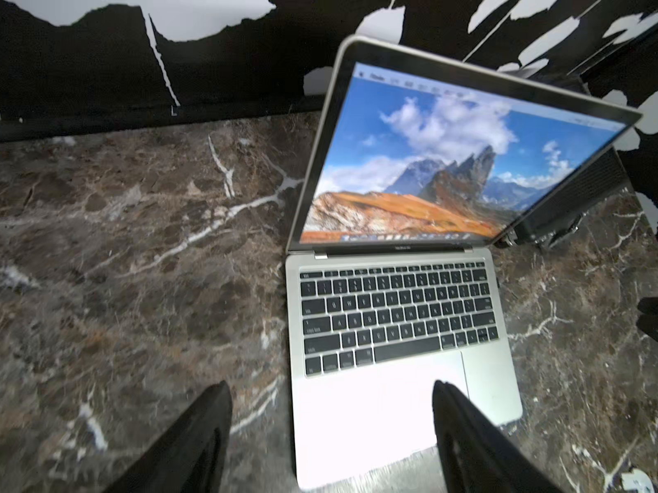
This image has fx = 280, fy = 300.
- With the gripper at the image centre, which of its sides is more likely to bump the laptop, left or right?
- Right
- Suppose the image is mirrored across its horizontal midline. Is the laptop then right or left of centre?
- Right
